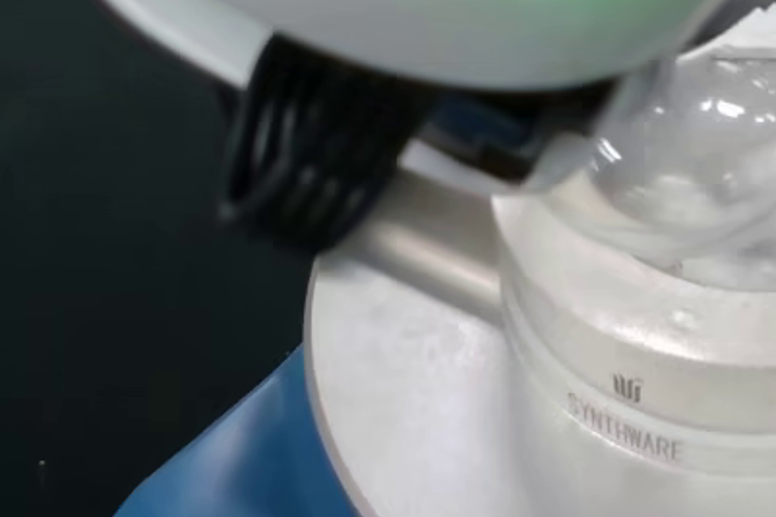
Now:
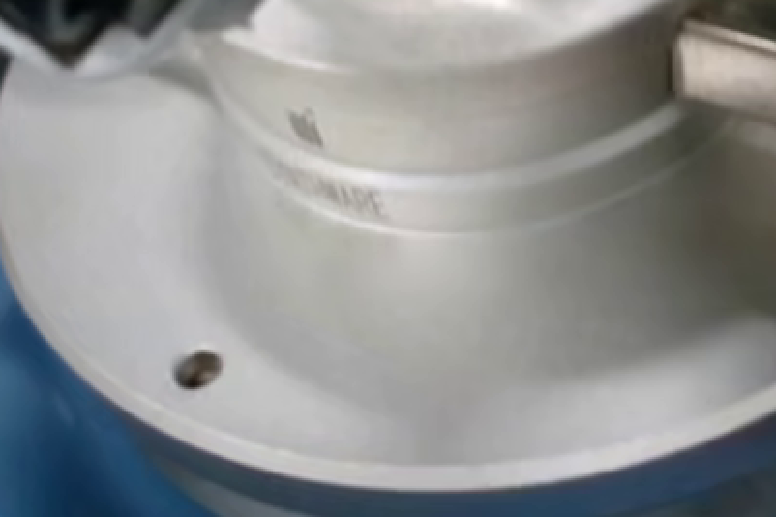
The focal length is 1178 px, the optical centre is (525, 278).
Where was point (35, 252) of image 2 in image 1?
[366, 468]
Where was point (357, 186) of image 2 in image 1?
[662, 436]
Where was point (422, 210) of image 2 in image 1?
[716, 458]
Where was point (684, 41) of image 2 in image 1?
out of view
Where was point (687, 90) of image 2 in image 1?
out of view
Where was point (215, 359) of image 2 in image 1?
out of view
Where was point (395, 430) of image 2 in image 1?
out of view
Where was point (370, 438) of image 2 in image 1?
out of view
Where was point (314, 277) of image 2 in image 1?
[617, 508]
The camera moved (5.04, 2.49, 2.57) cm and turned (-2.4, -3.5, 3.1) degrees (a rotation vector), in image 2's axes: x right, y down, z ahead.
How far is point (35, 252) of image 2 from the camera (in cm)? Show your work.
Match in image 1: (366, 468)
Lens distortion: small
Without the rotation = (366, 468) rotated by (2.4, 3.5, -3.1) degrees = (448, 423)
Disparity in x = 448 - 35 = 413 px
Pixels from centre = 448 - 525 = -77 px
Depth = (focal length × move right - pixels from centre × move ahead) / disparity = (1178 × 5.04 - (-77) × 2.57) / 413 = (5937.12 - (-197.89)) / 413 = 6135.01 / 413 = 14.9 cm
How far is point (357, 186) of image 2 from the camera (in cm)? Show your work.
Match in image 1: (662, 436)
Lens distortion: small
Without the rotation = (662, 436) rotated by (2.4, 3.5, -3.1) degrees = (742, 378)
Disparity in x = 742 - 357 = 385 px
Pixels from centre = 742 - 525 = 217 px
Depth = (focal length × move right - pixels from centre × move ahead) / disparity = (1178 × 5.04 - 217 × 2.57) / 385 = (5937.12 - 557.69) / 385 = 5379.43 / 385 = 14.0 cm
